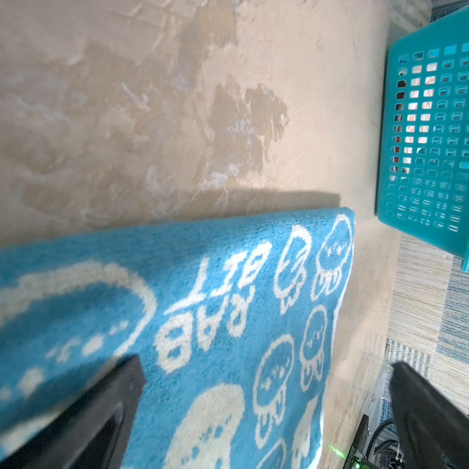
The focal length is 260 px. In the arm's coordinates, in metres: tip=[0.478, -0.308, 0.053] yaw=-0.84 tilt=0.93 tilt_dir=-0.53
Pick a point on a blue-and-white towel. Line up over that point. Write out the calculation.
Blue-and-white towel: pixel (216, 297)
Going straight down, the gripper lands at: (194, 338)
Gap right in the picture ≈ 0.012 m
Gap up in the picture ≈ 0.013 m
Picture right, in the arm's axes = (cos(yaw), sin(yaw)) = (cos(-0.84), sin(-0.84)) = (0.667, -0.745)
Picture up, in the arm's axes = (-sin(yaw), cos(yaw)) = (0.745, 0.667)
Move = gap right · picture right + gap up · picture up = 0.012 · (0.667, -0.745) + 0.013 · (0.745, 0.667) = (0.018, 0.000) m
Target = tip + move = (0.478, -0.308) + (0.018, 0.000) = (0.496, -0.308) m
Length of the move = √(0.018² + 0.000²) = 0.018 m
Lined up before moving (within 0.02 m)? 0.018 < 0.02, so yes
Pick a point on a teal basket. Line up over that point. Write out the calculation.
Teal basket: pixel (450, 64)
Going straight down, the gripper lands at: (194, 338)
Gap right in the picture ≈ 0.252 m
Gap up in the picture ≈ 0.154 m
Picture right, in the arm's axes = (cos(yaw), sin(yaw)) = (cos(-0.84), sin(-0.84)) = (0.667, -0.745)
Picture up, in the arm's axes = (-sin(yaw), cos(yaw)) = (0.745, 0.667)
Move = gap right · picture right + gap up · picture up = 0.252 · (0.667, -0.745) + 0.154 · (0.745, 0.667) = (0.283, -0.085) m
Target = tip + move = (0.478, -0.308) + (0.283, -0.085) = (0.761, -0.393) m
Length of the move = √(0.283² + (-0.085)²) = 0.295 m
Lined up before moving (within 0.02 m)? 0.295 ≥ 0.02, so no
